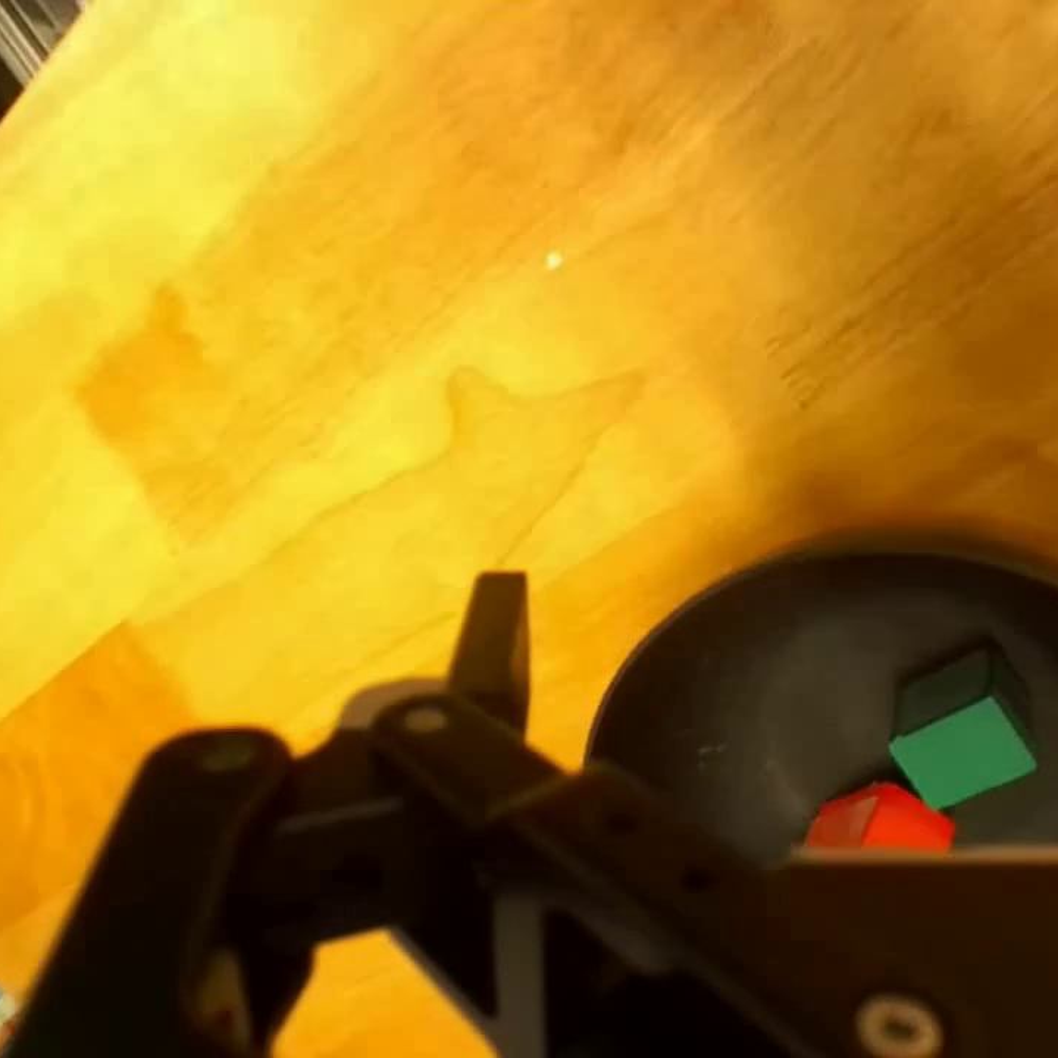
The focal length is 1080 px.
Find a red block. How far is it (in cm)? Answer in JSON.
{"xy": [885, 819], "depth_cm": 30.5}
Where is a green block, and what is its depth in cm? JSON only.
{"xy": [961, 751], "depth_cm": 28.5}
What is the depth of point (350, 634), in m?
0.38
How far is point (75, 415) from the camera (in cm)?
38.8
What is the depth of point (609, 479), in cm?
33.1
